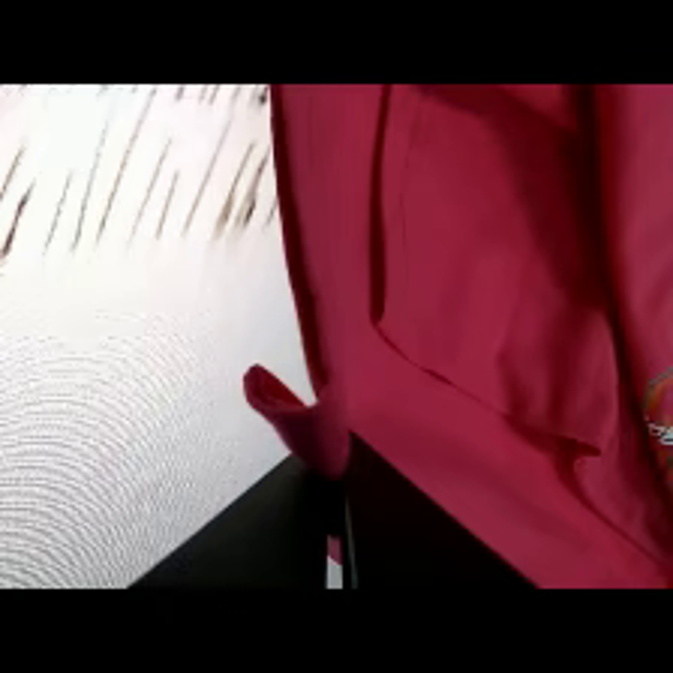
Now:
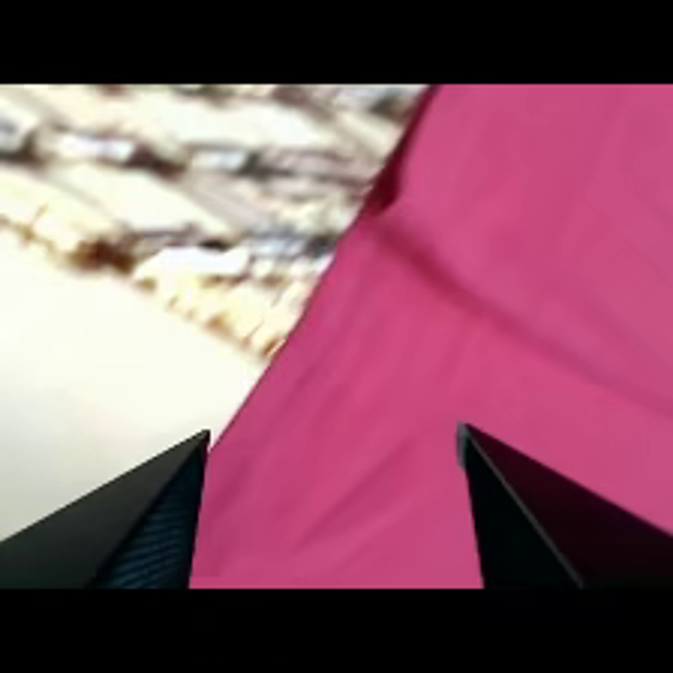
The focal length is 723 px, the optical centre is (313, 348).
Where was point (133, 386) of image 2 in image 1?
out of view
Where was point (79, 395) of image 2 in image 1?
out of view
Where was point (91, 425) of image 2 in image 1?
out of view
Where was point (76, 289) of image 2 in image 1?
out of view
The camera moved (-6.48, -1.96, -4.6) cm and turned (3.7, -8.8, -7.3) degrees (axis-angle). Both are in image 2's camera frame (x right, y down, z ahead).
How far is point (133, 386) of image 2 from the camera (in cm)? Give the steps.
In image 1: out of view, so can't triangulate
Depth ≈ 24.2 cm
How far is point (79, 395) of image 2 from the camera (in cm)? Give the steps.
In image 1: out of view, so can't triangulate
Depth ≈ 23.8 cm
